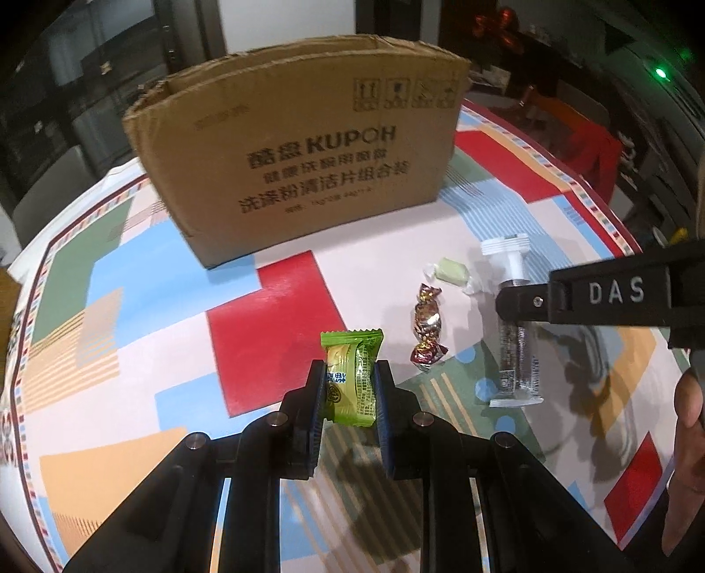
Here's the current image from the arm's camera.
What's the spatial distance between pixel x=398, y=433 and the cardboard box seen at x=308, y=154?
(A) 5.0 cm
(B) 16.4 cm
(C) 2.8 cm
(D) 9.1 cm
B
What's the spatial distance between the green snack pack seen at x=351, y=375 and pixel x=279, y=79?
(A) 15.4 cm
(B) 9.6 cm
A
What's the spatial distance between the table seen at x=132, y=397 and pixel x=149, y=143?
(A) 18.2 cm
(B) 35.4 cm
A
